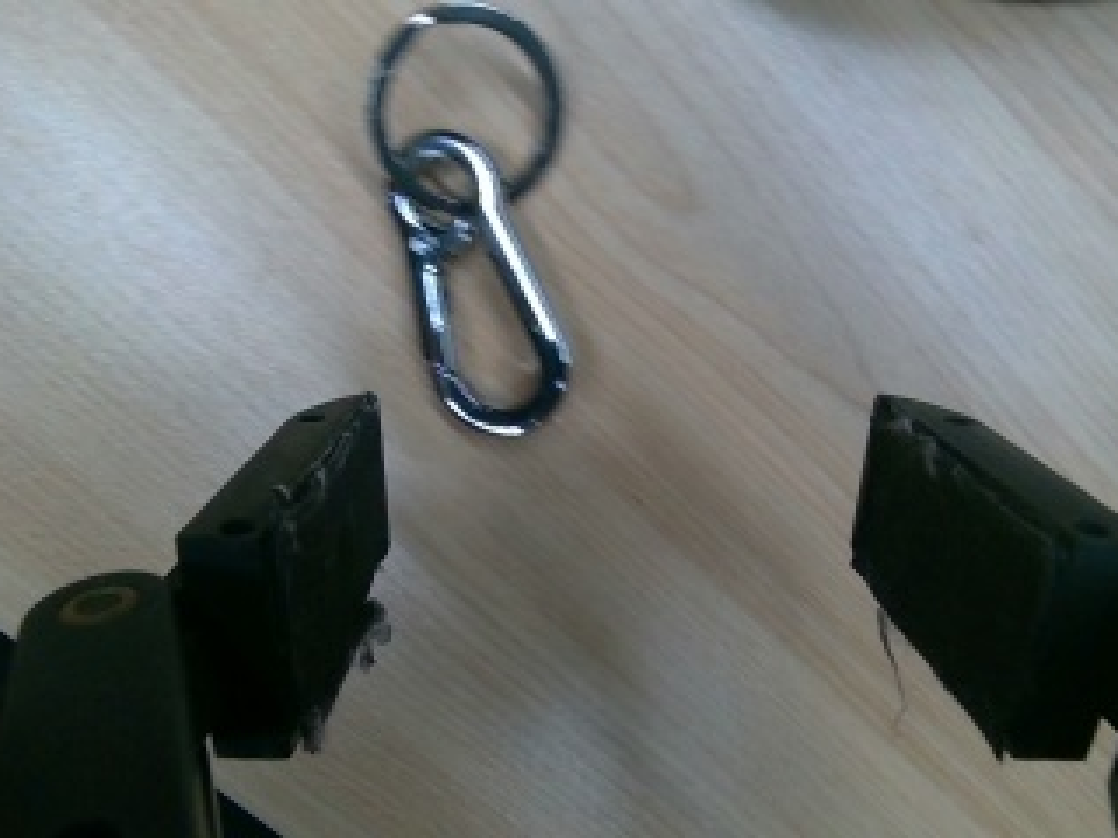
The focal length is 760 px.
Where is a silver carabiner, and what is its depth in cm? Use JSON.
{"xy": [434, 239], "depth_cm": 12.0}
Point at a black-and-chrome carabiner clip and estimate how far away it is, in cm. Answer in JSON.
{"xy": [476, 218], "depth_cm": 12.1}
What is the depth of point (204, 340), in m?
0.12
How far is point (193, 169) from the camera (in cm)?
11.9
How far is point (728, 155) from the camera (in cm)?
12.3
